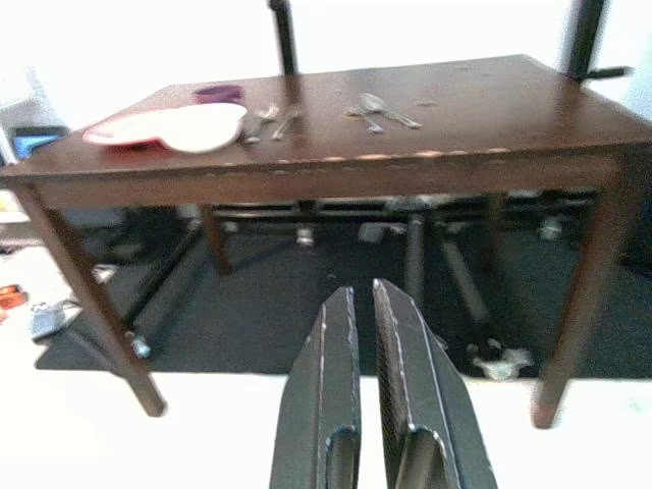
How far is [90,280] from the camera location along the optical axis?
75.8cm

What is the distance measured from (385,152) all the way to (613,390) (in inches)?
31.27

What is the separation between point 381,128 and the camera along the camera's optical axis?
0.619 metres

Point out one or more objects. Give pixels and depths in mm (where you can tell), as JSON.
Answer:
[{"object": "red plate", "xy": [121, 130], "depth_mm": 716}, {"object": "white plate", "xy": [205, 128]}, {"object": "dark wooden table", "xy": [479, 111]}]

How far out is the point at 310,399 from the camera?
0.235 ft

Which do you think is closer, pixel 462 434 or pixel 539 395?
pixel 462 434

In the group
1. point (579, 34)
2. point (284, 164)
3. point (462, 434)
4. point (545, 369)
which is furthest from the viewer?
point (579, 34)

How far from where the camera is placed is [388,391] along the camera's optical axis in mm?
75

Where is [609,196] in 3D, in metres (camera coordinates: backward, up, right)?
(-0.555, 0.064, 0.382)

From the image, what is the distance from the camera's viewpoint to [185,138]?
0.629 meters

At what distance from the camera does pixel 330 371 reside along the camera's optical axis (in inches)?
2.95

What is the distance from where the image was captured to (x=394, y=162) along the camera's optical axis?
54.2 cm

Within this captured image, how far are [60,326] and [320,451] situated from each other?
136.8 centimetres

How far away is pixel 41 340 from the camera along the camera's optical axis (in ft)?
3.789

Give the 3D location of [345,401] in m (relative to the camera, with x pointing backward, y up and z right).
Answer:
(-0.067, -0.026, 0.003)

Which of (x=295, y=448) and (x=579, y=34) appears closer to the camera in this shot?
(x=295, y=448)

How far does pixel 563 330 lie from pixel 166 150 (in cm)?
73.8

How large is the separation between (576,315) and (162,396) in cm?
87.4
